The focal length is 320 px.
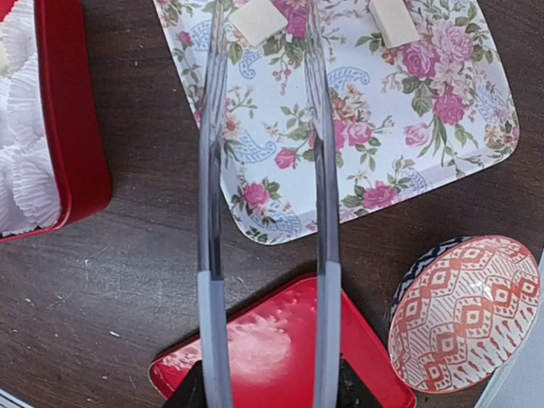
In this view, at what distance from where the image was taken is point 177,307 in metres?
0.233

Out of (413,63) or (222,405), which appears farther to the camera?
(413,63)

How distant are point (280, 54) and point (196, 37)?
5.8cm

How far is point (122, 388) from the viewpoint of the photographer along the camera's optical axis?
0.256 m

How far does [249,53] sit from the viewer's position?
19.2 centimetres

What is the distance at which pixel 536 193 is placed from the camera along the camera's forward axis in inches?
7.95

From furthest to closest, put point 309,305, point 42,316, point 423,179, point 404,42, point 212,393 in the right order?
point 42,316 → point 309,305 → point 423,179 → point 404,42 → point 212,393

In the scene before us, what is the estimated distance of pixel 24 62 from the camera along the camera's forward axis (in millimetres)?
176

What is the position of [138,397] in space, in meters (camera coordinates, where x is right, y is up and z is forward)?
(-0.131, -0.191, 0.257)

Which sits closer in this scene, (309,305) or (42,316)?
(309,305)

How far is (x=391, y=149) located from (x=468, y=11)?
0.122 m

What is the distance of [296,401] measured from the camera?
247mm

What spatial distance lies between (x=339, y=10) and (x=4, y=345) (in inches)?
18.77

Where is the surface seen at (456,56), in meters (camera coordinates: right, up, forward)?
(0.131, 0.104, 0.184)

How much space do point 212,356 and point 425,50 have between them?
21.8 centimetres

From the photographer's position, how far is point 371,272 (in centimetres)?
22.0

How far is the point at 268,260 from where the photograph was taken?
0.728ft

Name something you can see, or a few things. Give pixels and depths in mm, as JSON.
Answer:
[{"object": "floral tray", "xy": [384, 149], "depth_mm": 200}]
